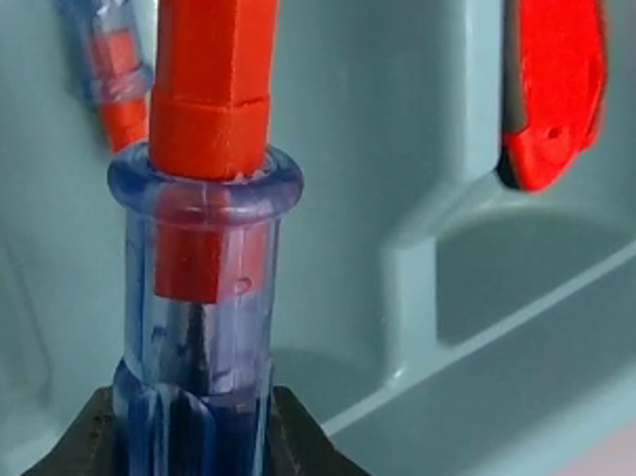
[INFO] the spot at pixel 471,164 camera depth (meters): 0.205
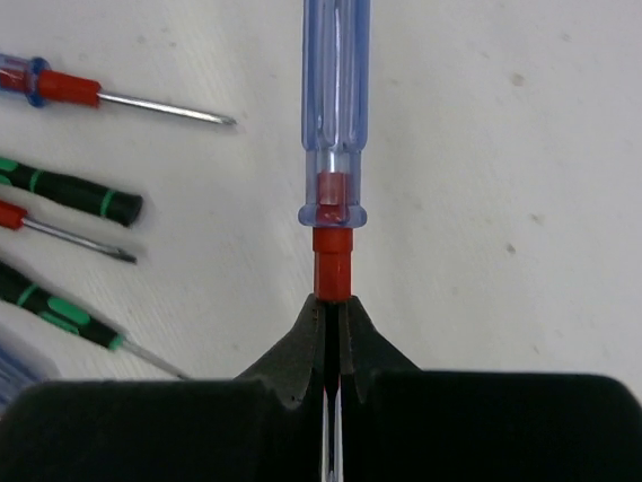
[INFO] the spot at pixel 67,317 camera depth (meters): 0.227
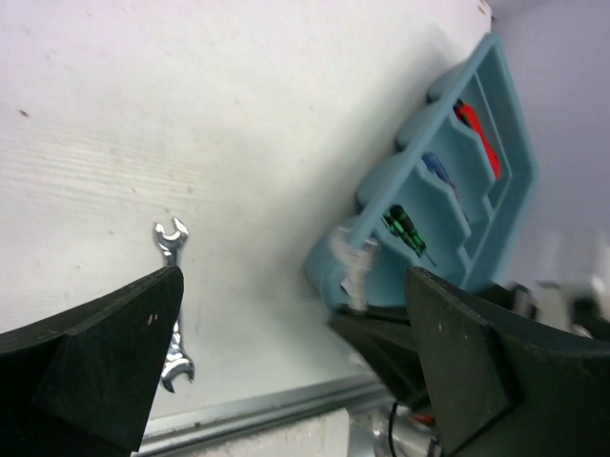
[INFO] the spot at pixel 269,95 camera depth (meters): 0.401
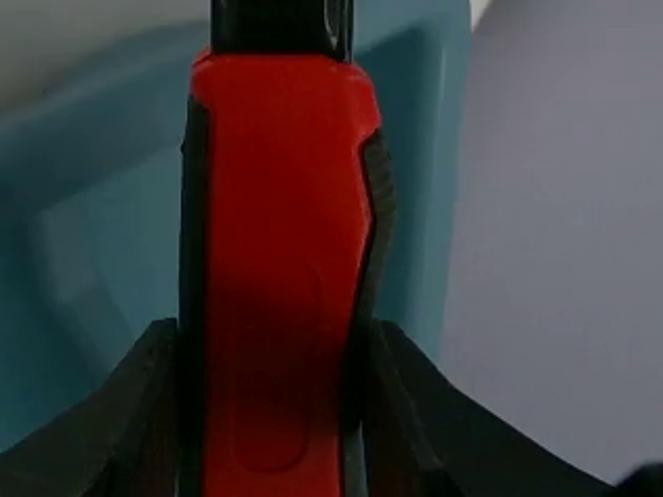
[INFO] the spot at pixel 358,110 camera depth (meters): 0.120
